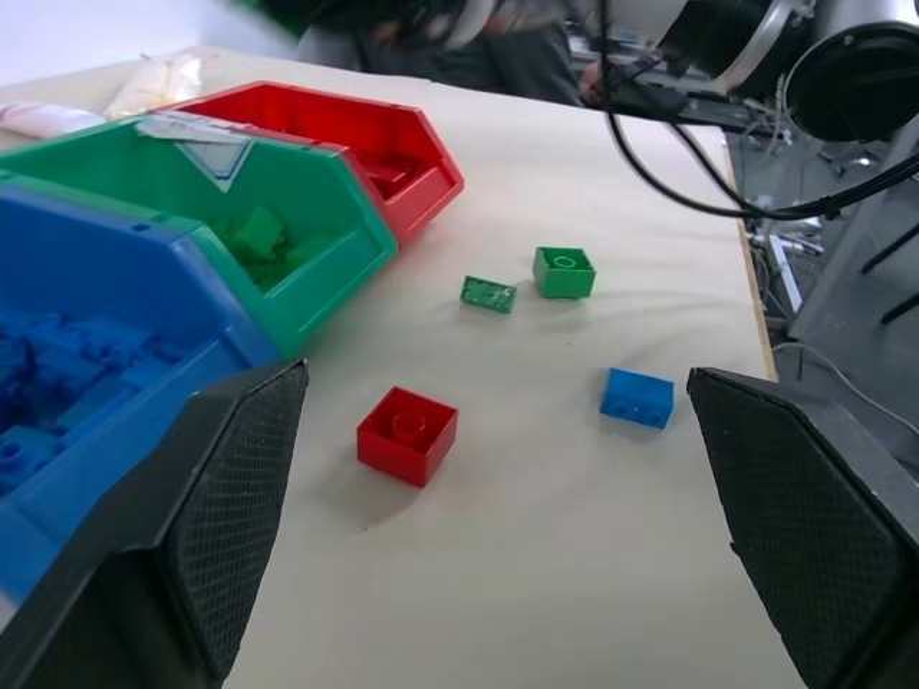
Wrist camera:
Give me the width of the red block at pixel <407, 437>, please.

Approximately 1.4 inches.

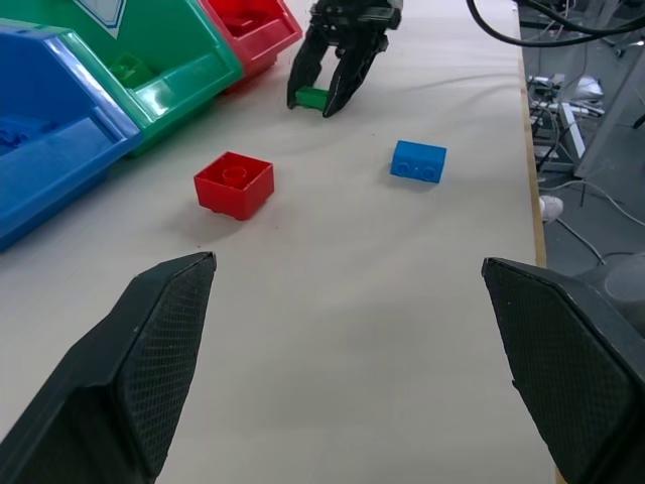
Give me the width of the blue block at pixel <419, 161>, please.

Approximately 1.2 inches.

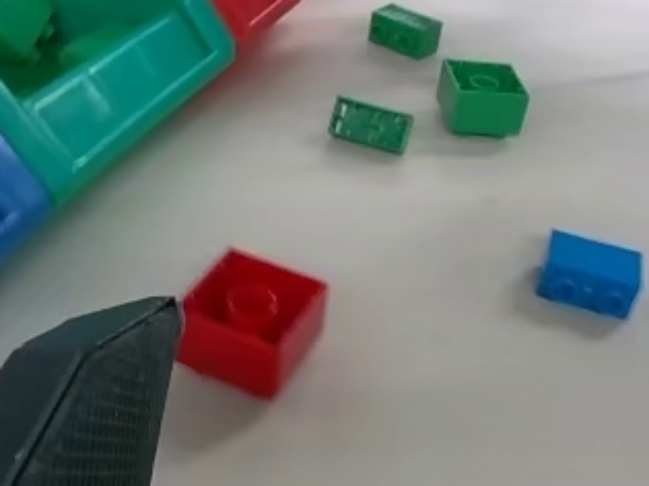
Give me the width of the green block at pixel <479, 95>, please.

Approximately 1.5 inches.

